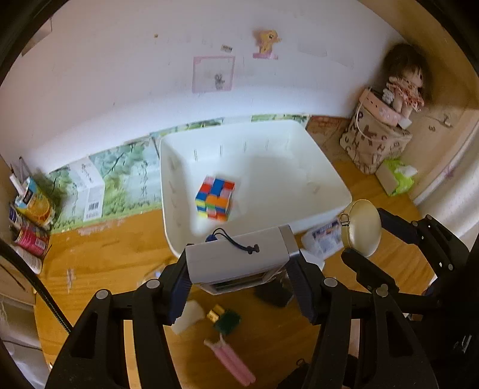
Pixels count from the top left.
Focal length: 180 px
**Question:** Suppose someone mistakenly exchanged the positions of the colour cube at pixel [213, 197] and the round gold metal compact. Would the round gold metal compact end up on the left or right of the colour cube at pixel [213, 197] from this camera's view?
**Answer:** Left

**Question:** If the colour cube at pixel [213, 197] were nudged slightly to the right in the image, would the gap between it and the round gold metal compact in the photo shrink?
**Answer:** Yes

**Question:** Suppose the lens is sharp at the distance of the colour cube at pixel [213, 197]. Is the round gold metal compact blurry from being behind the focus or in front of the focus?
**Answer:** In front of the focus

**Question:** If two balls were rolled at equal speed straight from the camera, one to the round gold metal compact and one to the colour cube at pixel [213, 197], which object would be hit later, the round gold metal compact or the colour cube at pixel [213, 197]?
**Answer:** The colour cube

